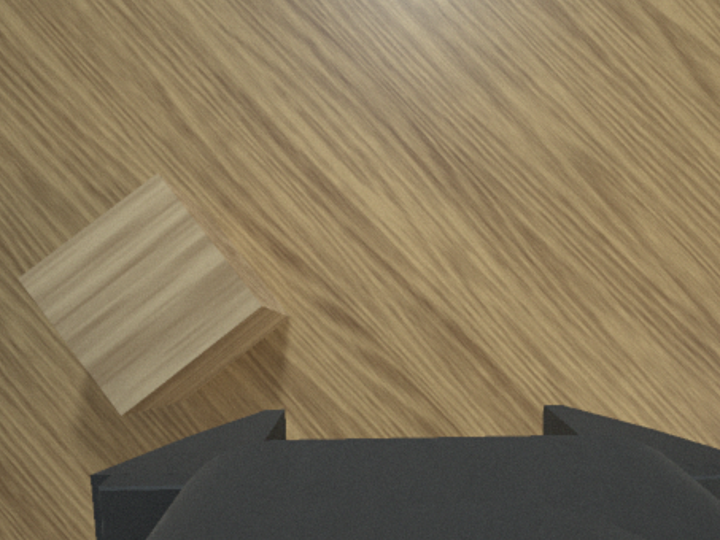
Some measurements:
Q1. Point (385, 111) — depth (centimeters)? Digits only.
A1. 26.8

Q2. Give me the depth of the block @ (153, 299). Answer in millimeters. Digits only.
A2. 200

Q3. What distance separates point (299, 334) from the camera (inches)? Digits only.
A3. 10.0

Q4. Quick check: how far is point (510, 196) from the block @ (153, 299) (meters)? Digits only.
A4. 0.156

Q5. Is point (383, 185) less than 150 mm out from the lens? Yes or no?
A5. No.

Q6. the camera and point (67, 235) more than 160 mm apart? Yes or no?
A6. Yes.

